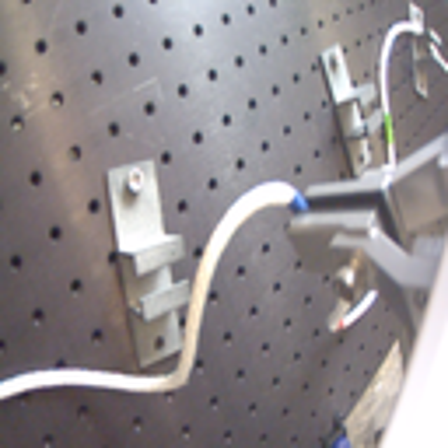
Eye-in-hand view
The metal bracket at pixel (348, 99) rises 2.8 cm from the table.
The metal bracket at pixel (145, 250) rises 2.8 cm from the table.
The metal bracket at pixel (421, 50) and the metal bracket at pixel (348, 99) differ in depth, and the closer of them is the metal bracket at pixel (348, 99).
